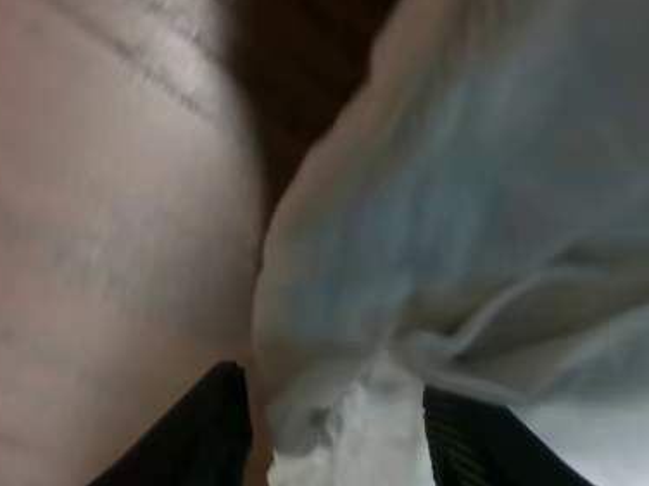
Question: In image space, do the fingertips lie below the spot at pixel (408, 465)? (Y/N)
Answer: N

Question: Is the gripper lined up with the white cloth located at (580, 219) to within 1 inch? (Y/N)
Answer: N

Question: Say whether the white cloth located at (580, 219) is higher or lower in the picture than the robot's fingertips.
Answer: higher

